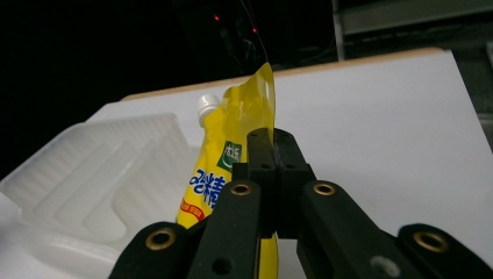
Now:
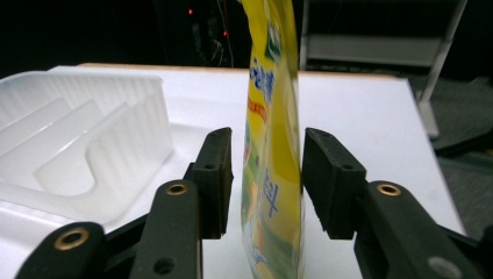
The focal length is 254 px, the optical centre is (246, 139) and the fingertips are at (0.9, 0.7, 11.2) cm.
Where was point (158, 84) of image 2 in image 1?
[173, 119]
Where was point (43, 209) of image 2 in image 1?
[101, 248]
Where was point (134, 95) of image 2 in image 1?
[157, 132]
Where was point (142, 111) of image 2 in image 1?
[167, 143]
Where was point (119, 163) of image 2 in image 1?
[146, 204]
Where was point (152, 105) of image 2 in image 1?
[175, 136]
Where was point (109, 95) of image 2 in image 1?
[139, 134]
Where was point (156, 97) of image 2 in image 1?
[175, 129]
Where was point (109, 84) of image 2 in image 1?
[137, 125]
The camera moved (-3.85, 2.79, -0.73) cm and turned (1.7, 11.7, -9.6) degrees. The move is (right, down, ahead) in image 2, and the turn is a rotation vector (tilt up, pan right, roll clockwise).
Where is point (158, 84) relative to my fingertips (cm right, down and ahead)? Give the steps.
Match in image 1: (173, 119)
Lens distortion: small
Without the rotation = (173, 119) rotated by (-1.7, -11.7, 9.6) degrees = (117, 108)
Disparity in x = 117 - 158 = -41 px
Pixels from centre = 117 - 246 = -129 px
Depth = (focal length * move right - pixels from centre * move ahead) / disparity = (254 * (-3.85) - (-129) * (-0.73)) / (-41) = (-977.9 - 94.17) / (-41) = -1072.07 / (-41) = 26.1 cm
Right of the camera = (x - centre x) * depth / focal length = (158 - 246) * 26.1 / 254 = -9.0 cm
Down from the camera = (y - centre y) * depth / focal length = (84 - 139) * 26.1 / 254 = -5.7 cm
Offset = (right, down, depth) - fingertips = (-9.0, -5.7, 26.1) - (0.9, 0.7, 11.2) = (-9.9, -6.4, 14.9) cm
Between the fingers? no
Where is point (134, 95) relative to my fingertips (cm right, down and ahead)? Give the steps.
Match in image 1: (157, 132)
Lens distortion: small
Without the rotation = (157, 132) rotated by (-1.7, -11.7, 9.6) degrees = (96, 118)
Disparity in x = 96 - 134 = -38 px
Pixels from centre = 96 - 246 = -150 px
Depth = (focal length * move right - pixels from centre * move ahead) / disparity = (254 * (-3.85) - (-150) * (-0.73)) / (-38) = (-977.9 - 109.5) / (-38) = -1087.4 / (-38) = 28.6 cm
Right of the camera = (x - centre x) * depth / focal length = (134 - 246) * 28.6 / 254 = -12.6 cm
Down from the camera = (y - centre y) * depth / focal length = (95 - 139) * 28.6 / 254 = -5.0 cm
Offset = (right, down, depth) - fingertips = (-12.6, -5.0, 28.6) - (0.9, 0.7, 11.2) = (-13.5, -5.7, 17.4) cm
Between the fingers? no
